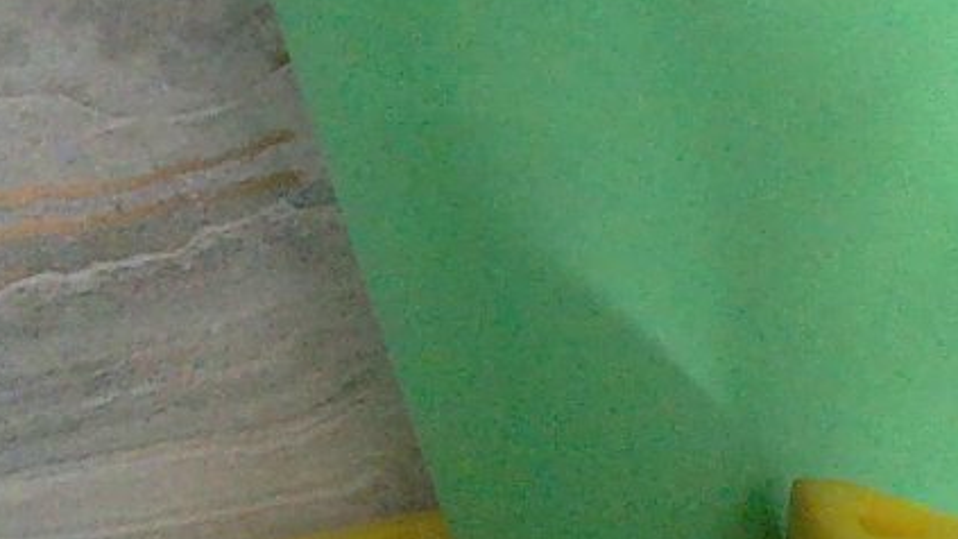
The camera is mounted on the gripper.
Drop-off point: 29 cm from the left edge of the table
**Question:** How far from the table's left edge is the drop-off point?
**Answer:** 29 cm

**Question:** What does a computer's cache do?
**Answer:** It keeps often-used data close at hand so it can be reached faster.

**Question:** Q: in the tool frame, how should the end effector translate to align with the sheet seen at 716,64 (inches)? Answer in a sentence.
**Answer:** Correction is 0.3 inches to the right and 1.9 inches up.

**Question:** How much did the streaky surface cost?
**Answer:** Can't tell from the photo

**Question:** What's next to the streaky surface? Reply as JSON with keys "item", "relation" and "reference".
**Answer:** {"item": "flat green sheet-like thing", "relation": "next to", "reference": "streaky grey surface"}

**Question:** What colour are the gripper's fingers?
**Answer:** Yellow

